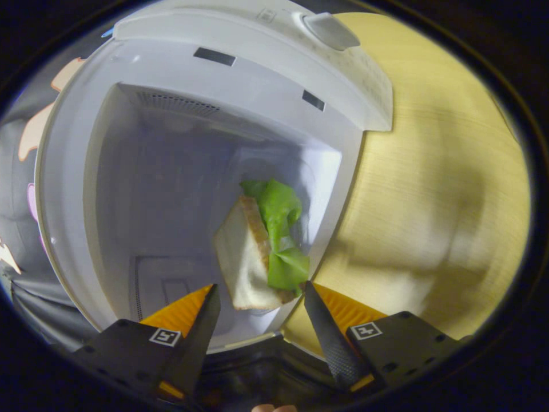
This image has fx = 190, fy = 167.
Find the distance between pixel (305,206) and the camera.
175 millimetres

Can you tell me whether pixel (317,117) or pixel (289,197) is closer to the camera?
Pixel (317,117)

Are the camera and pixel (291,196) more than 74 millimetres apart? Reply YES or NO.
YES

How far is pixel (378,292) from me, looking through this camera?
145 millimetres

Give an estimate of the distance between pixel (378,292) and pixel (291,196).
142 millimetres

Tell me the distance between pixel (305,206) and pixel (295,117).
95 millimetres

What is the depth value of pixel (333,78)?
85 millimetres

